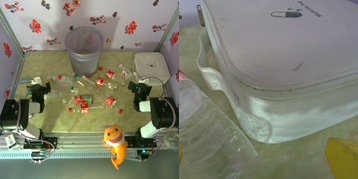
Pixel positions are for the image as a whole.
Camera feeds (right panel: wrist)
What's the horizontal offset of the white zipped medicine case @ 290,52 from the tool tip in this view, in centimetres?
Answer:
From here, 3.3 centimetres to the right.
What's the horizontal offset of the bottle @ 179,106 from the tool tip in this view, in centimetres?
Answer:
From here, 7.0 centimetres to the left.
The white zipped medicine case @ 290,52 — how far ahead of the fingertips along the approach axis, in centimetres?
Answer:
Roughly 5.9 centimetres.
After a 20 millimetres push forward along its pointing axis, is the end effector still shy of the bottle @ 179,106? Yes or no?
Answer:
Yes
